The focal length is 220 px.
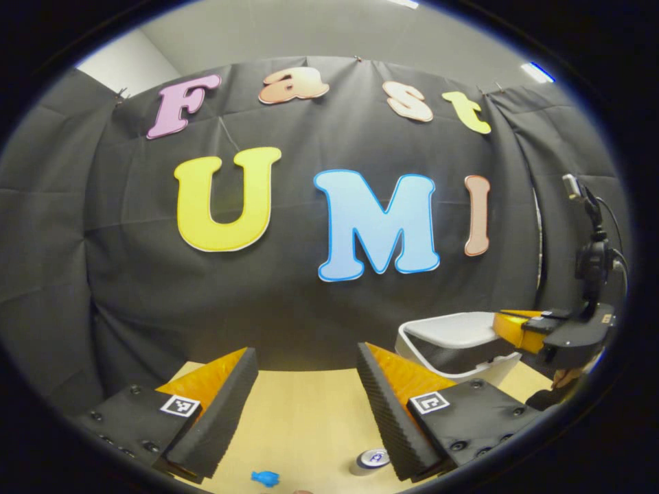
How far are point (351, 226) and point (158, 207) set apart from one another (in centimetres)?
60.8

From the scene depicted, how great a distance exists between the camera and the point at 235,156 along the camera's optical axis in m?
0.569

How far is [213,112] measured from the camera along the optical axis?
1.833ft

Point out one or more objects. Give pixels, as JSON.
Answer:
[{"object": "plain grey-white wall", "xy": [305, 34]}, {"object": "ceiling light", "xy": [535, 71]}]

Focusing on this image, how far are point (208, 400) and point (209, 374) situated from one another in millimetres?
27

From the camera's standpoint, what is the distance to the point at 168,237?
54.7 cm

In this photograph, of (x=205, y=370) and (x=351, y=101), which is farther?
(x=351, y=101)

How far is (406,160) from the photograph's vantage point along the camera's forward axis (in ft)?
2.001

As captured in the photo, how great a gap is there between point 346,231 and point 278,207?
203 millimetres

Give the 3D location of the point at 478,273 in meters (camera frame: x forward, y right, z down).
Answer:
(0.617, 0.507, 0.095)

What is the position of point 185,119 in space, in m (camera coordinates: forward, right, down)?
(0.544, -0.505, -0.542)

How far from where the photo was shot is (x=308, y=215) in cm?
60.2

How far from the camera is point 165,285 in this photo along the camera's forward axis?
21.70 inches

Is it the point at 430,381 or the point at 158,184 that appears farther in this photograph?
the point at 158,184

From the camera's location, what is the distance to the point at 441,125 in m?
0.604

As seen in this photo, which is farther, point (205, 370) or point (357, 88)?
point (357, 88)

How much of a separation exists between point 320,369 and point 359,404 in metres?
0.227

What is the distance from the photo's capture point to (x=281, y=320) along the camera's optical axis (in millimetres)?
606
